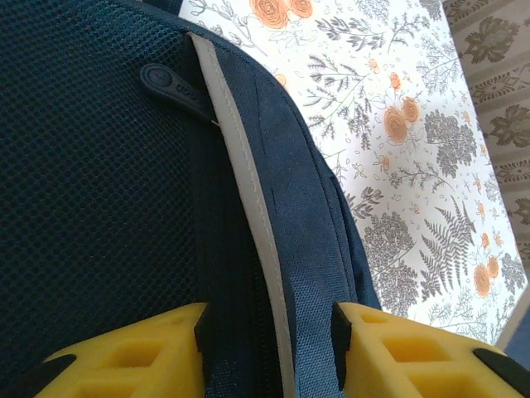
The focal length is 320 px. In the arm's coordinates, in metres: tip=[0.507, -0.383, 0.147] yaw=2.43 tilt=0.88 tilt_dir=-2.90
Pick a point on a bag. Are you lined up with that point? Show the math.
Bag: pixel (99, 208)
Spot straight below the gripper: (274, 317)
Gap right in the image ≈ -0.047 m
Gap up in the image ≈ 0.029 m
Image right, in the arm's axes = (cos(yaw), sin(yaw)) = (cos(2.43), sin(2.43)) = (-0.757, 0.653)
Image up, in the arm's axes = (-sin(yaw), cos(yaw)) = (-0.653, -0.757)
Move = gap right · image right + gap up · image up = -0.047 · (-0.757, 0.653) + 0.029 · (-0.653, -0.757) = (0.017, -0.053) m
New position = tip + move = (0.507, -0.383) + (0.017, -0.053) = (0.524, -0.436) m
Distance to move = √(0.017² + (-0.053)²) = 0.056 m
Lined up (within 0.02 m)? 0.056 ≥ 0.02, so no
